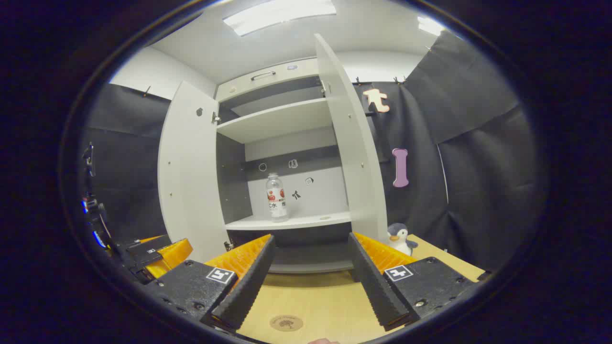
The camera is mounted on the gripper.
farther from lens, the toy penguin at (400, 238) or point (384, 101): point (384, 101)
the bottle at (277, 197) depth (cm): 53
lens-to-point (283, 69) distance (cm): 49
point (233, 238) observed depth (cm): 54
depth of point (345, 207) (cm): 70
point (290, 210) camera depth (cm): 74
